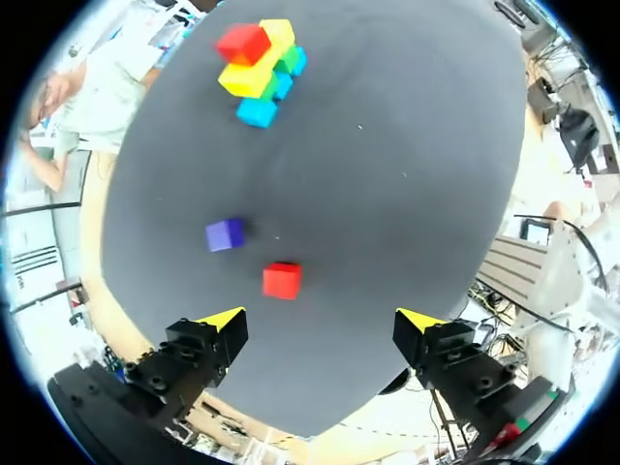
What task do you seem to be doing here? I seem to be stacking coloured cubes into a structure on a dark table.
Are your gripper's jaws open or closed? Wide open
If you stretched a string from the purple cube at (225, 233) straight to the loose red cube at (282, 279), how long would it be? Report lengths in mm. 79 mm
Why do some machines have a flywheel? A flywheel stores rotational energy and helps keep the machine's speed steady.
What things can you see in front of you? I can see coloured cubes on a dark tabletop, a gripper with yellow tips, a person at the side, and a cluttered room around the table.
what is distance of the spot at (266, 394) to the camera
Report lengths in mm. 257 mm
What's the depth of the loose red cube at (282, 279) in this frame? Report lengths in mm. 200 mm
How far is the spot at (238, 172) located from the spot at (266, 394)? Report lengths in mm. 342 mm
